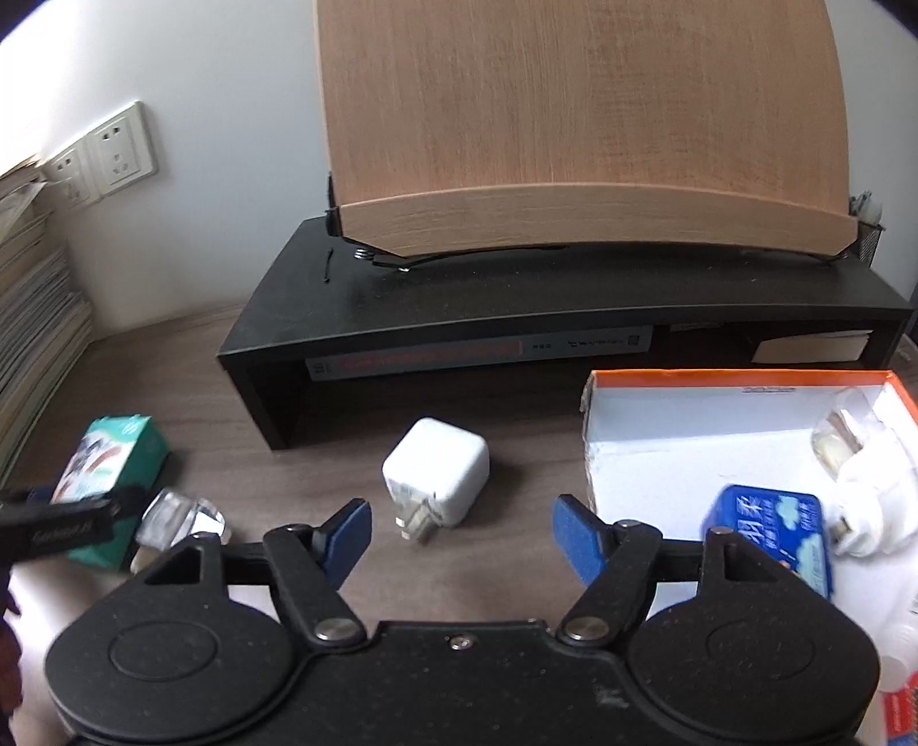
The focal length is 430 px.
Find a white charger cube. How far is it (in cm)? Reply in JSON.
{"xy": [438, 467], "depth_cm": 19.4}
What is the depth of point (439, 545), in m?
0.196
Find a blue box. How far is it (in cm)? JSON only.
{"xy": [782, 524], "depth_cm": 14.1}
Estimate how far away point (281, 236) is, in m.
0.366
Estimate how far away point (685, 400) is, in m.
0.203
